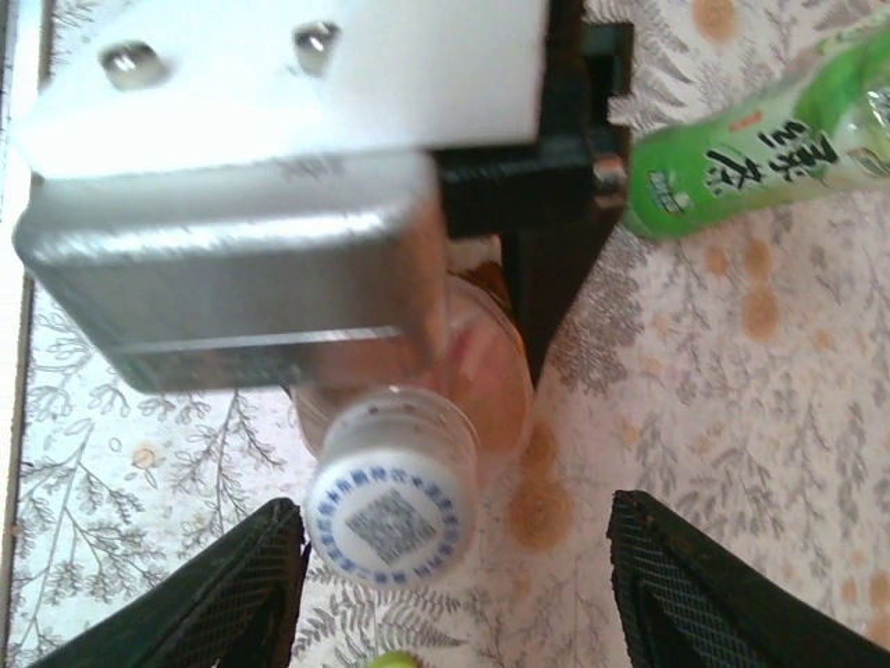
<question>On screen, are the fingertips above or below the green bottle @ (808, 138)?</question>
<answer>below</answer>
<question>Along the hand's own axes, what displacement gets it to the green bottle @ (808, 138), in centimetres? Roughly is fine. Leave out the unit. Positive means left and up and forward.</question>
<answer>[-15, 5, 17]</answer>
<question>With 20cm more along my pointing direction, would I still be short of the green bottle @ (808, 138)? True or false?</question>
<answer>false</answer>
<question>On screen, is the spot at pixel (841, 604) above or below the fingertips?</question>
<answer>below</answer>
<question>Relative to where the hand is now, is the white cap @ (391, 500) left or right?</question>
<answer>left</answer>
